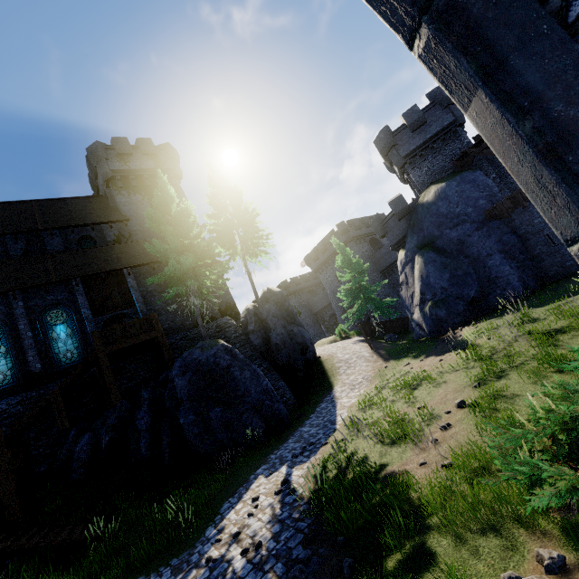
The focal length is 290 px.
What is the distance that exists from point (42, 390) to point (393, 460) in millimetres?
17937

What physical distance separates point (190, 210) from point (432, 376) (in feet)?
59.4

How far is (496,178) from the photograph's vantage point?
23.1 meters

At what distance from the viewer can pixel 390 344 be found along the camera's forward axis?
22.7 metres

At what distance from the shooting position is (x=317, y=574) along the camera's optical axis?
471 cm

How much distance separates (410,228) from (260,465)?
21.5 meters

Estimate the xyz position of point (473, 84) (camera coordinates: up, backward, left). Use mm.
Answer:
(1094, -1546, -983)

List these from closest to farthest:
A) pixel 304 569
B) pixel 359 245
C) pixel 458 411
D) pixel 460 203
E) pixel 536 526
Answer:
1. pixel 536 526
2. pixel 304 569
3. pixel 458 411
4. pixel 460 203
5. pixel 359 245

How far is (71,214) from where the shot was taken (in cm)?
2419

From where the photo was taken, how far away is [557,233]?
1.54 meters

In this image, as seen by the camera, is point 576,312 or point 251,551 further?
point 576,312

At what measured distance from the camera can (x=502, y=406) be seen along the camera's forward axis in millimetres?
6906

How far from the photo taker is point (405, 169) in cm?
2644

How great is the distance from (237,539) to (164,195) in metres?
19.6

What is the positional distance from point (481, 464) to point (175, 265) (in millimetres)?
16884

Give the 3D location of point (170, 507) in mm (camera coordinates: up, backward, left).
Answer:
(-8567, -11398, 4684)

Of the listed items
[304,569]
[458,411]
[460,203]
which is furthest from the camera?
[460,203]

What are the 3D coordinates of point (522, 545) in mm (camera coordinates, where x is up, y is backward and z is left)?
(-3135, -3551, -2857)

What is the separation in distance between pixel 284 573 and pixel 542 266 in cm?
2115

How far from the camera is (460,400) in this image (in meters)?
8.02

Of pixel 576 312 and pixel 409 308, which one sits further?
pixel 409 308

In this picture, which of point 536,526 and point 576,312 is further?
point 576,312

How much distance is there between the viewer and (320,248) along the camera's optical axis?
47219mm
